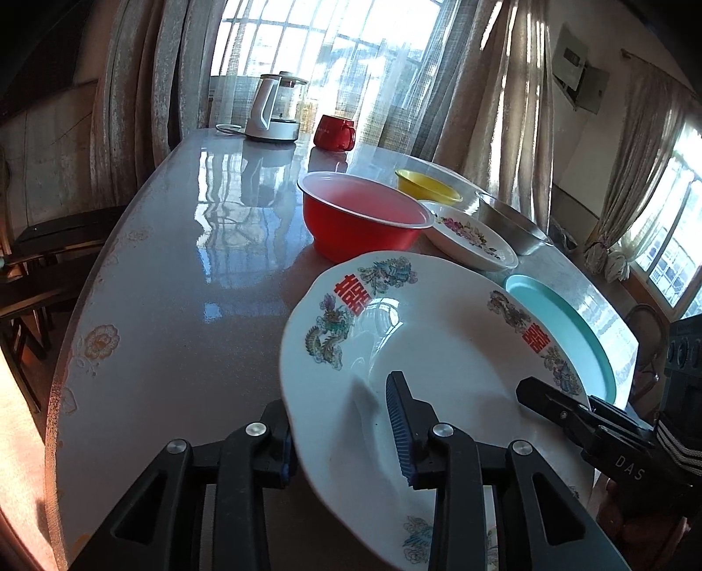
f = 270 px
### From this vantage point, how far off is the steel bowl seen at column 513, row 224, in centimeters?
~35 cm.

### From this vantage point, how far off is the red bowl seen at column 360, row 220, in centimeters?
~17 cm.

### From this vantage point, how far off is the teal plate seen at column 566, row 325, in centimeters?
~27 cm.

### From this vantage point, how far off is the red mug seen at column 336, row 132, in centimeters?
~52 cm.

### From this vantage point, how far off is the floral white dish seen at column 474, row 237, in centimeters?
~35 cm.

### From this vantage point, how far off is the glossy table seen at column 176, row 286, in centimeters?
~16 cm.

